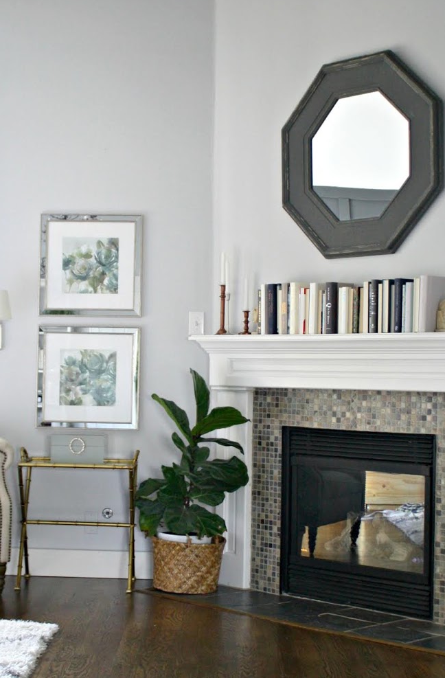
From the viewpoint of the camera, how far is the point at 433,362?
427 centimetres

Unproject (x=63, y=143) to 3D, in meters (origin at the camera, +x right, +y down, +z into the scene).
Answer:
(-0.87, -1.07, 5.34)

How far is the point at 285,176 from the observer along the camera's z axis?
4834 millimetres

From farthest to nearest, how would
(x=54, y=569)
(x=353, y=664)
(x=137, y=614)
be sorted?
(x=54, y=569), (x=137, y=614), (x=353, y=664)

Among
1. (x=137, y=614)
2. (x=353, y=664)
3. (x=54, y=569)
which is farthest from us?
(x=54, y=569)

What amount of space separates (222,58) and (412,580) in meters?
2.82

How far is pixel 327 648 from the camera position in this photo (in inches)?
154

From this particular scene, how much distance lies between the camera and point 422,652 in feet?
12.8

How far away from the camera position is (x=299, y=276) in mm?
4802

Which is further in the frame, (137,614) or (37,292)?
(37,292)

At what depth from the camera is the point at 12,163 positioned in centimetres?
536

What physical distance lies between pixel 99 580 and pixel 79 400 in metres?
0.96

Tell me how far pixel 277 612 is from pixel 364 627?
16.8 inches

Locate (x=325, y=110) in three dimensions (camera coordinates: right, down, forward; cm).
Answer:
(49, -109, 471)

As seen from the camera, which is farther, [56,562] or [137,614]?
[56,562]

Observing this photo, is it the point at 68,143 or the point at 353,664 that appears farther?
the point at 68,143

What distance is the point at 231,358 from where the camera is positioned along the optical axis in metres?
4.92

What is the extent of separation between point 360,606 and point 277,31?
2836 mm

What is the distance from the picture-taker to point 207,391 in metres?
4.83

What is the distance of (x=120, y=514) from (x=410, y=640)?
181cm

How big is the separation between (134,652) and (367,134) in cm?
251

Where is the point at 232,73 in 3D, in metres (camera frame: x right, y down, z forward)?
(0.05, -1.39, 5.14)

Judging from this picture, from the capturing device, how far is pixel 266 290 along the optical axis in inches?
187
